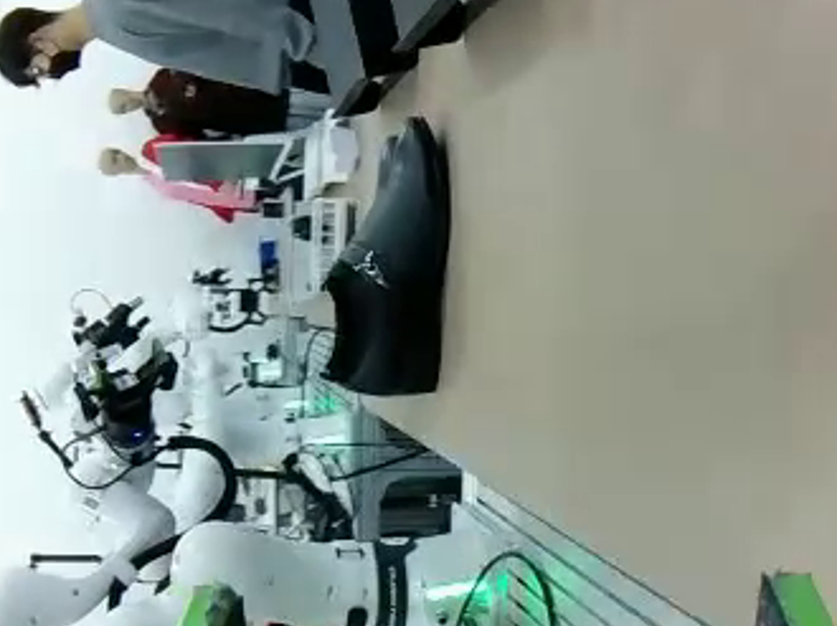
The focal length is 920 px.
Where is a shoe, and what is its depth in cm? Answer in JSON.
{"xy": [386, 267], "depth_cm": 85.1}
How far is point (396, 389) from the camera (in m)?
0.884
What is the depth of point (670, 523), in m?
0.447
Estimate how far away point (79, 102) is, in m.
4.788
